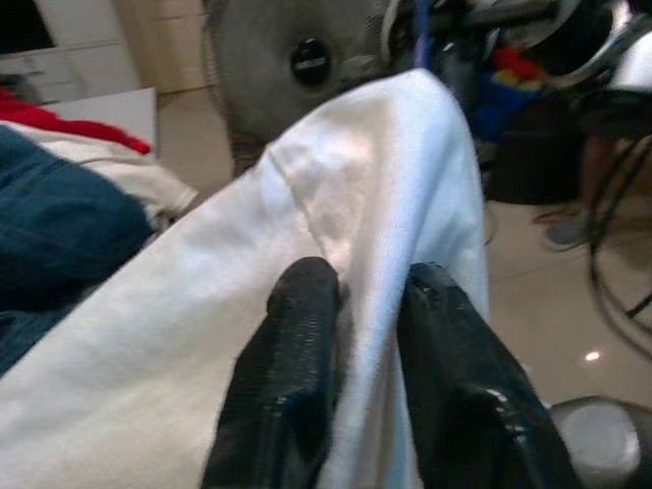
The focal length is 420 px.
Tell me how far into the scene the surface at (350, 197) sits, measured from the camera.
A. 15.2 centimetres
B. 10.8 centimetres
B. 10.8 centimetres

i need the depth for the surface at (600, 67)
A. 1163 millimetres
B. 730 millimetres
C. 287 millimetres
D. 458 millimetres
C. 287 millimetres

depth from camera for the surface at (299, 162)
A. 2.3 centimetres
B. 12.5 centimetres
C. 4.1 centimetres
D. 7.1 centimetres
B. 12.5 centimetres

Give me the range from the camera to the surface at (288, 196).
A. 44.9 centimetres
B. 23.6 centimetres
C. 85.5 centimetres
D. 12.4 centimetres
D. 12.4 centimetres

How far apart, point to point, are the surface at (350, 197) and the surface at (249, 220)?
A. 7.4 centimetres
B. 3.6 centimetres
B. 3.6 centimetres

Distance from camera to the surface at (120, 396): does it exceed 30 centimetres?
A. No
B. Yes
A. No

